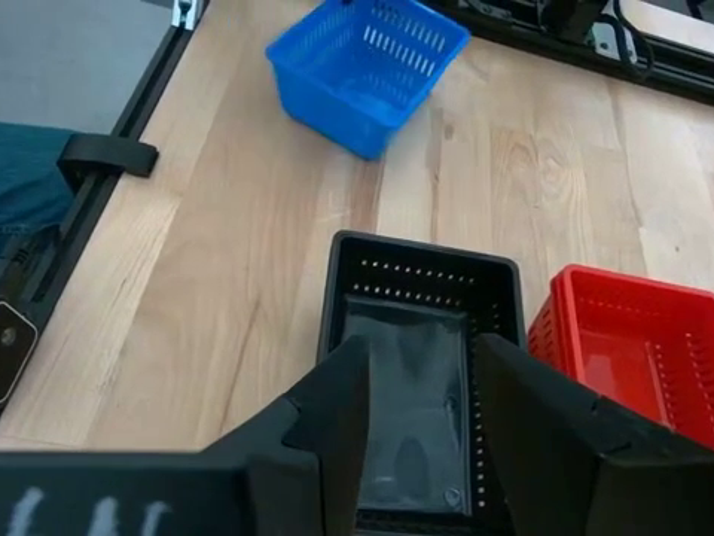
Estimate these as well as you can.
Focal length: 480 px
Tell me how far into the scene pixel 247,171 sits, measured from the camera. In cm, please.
That's 36.4 centimetres.
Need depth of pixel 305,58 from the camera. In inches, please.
Estimated at 15.2 inches.
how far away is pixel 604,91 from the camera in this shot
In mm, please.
Depth: 503 millimetres.
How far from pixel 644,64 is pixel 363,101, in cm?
33.0 centimetres or so.
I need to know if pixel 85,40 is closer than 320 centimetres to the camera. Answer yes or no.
Yes
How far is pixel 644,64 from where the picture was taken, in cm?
I'd estimate 51.1 centimetres.
